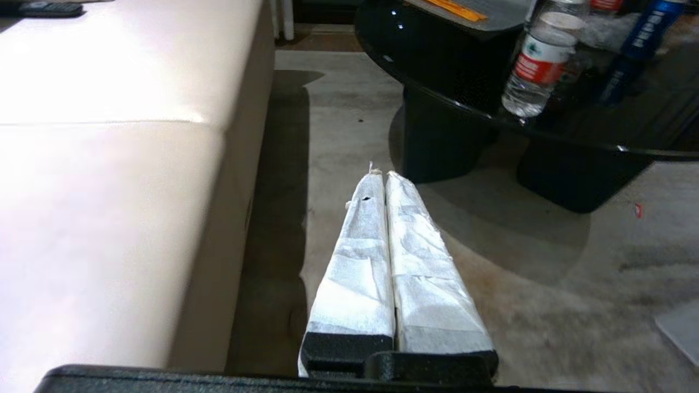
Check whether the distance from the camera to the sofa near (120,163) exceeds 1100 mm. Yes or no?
no

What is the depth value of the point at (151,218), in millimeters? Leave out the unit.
397

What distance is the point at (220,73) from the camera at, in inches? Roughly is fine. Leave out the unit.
25

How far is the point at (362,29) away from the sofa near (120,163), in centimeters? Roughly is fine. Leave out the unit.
59

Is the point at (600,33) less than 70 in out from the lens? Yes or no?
yes

